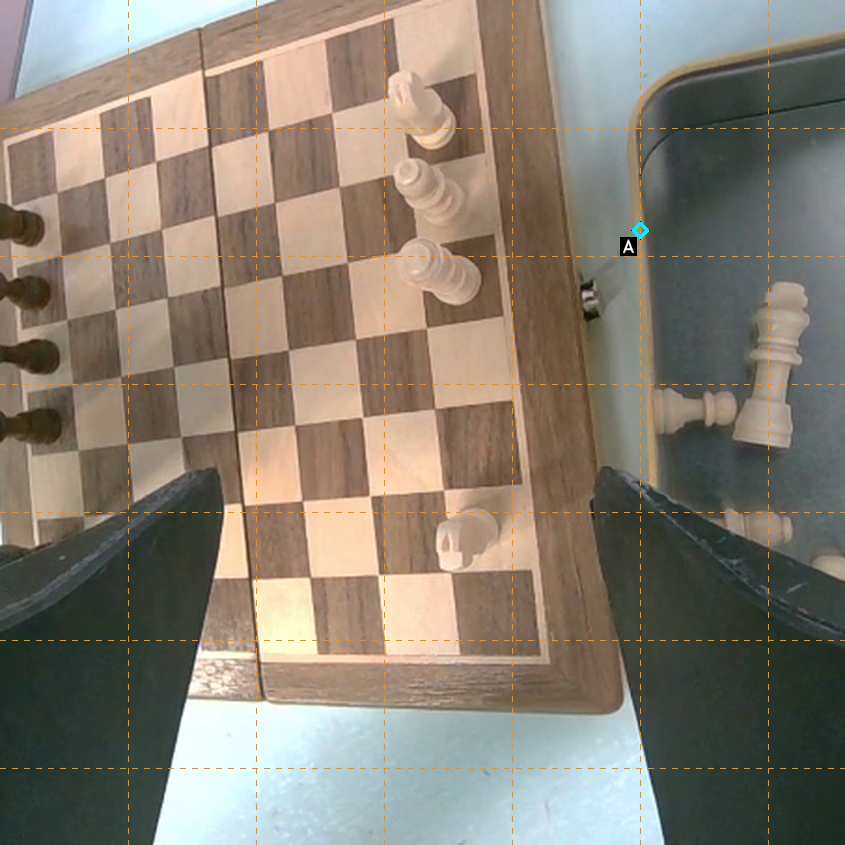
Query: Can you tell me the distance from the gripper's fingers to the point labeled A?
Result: Distance is 4.6 in.
